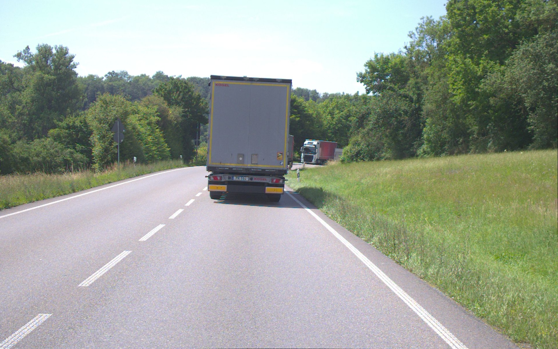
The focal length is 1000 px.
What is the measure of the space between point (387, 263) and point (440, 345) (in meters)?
6.12

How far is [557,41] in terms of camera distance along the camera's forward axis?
66.3 metres

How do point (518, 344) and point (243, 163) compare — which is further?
point (243, 163)

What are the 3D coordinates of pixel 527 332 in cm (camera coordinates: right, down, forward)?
(211, 136, 841)

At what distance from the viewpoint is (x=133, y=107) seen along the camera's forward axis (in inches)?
2724

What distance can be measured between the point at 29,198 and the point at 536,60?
1821 inches

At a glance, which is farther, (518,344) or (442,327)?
(442,327)

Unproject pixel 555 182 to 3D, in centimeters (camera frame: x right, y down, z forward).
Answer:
(797, 32, 2848)

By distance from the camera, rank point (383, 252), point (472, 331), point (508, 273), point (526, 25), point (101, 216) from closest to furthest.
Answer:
point (472, 331)
point (508, 273)
point (383, 252)
point (101, 216)
point (526, 25)

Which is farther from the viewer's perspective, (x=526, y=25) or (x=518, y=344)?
(x=526, y=25)

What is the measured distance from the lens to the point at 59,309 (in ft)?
30.9

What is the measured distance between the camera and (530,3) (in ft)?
244

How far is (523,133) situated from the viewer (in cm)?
7521

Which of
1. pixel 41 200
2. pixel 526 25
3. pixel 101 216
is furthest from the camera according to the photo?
pixel 526 25

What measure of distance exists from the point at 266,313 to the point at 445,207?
16564mm

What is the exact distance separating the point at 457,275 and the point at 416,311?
86.8 inches

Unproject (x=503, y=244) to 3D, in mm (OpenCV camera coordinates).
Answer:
(3947, 1276, 17356)

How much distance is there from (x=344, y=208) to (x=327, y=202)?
4.42 meters

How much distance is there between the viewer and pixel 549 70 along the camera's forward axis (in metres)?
67.2

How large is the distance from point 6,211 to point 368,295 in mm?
13596

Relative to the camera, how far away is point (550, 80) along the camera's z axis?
218 feet

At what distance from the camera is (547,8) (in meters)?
68.3

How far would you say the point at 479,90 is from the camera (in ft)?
247
